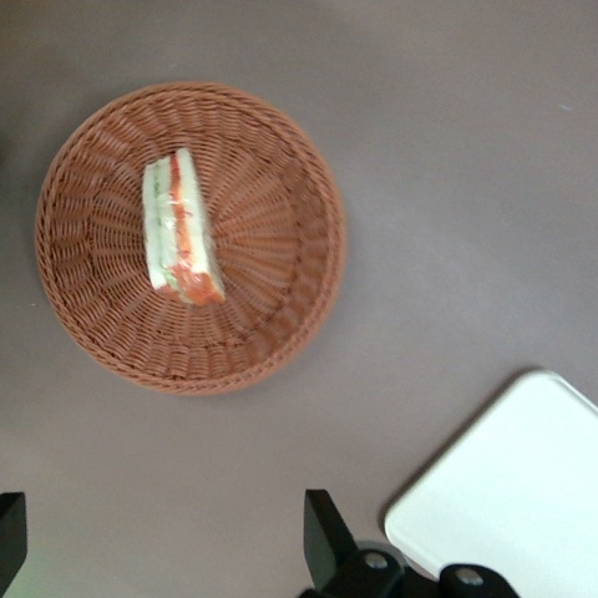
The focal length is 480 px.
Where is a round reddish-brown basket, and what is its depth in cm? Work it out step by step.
Pixel: (280, 187)
Opposite edges: (189, 82), (189, 394)
Size in the image = 394 - 82 = 312 px
Real size ~ 29.1 cm
Distance from the camera = focal length * real size / size in the image = 480 * 29.1 / 312 = 44.8 cm
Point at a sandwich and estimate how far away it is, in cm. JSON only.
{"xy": [178, 227], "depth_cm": 40.5}
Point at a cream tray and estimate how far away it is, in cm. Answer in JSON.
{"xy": [528, 486], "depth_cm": 54.7}
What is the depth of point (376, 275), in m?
0.508
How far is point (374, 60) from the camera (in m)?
0.465
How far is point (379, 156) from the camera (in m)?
0.483
